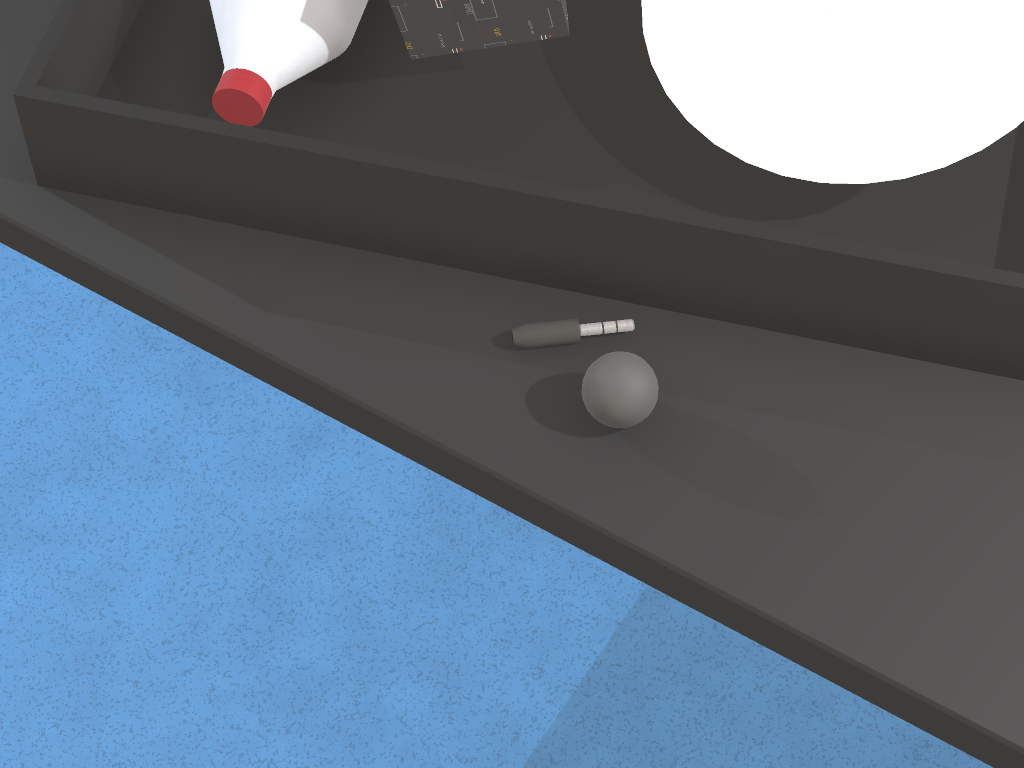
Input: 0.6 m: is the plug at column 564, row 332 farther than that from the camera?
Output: Yes
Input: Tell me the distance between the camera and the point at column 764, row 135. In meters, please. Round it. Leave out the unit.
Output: 1.21
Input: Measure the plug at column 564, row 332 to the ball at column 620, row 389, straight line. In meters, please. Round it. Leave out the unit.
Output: 0.07
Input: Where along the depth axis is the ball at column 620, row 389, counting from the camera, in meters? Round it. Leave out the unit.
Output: 1.13
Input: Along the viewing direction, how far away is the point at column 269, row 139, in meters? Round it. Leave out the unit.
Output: 1.18
